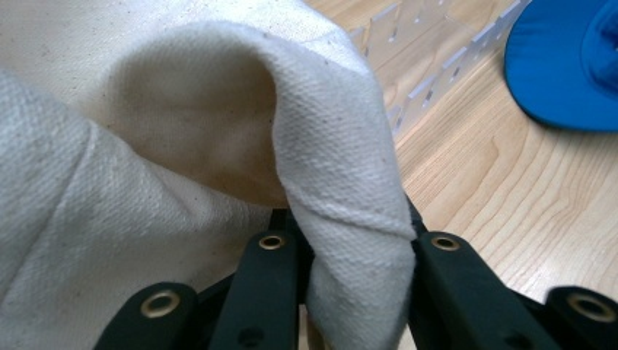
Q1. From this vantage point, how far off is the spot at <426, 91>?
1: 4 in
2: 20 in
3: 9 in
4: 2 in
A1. 3

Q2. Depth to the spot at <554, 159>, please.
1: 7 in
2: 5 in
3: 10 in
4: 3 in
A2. 3

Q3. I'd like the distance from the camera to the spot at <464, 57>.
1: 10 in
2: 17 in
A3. 1

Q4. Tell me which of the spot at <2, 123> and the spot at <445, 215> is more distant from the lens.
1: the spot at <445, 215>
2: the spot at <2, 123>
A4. 1

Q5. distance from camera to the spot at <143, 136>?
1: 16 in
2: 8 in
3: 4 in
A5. 3

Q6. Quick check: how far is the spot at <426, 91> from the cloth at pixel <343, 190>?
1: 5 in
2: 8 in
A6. 2

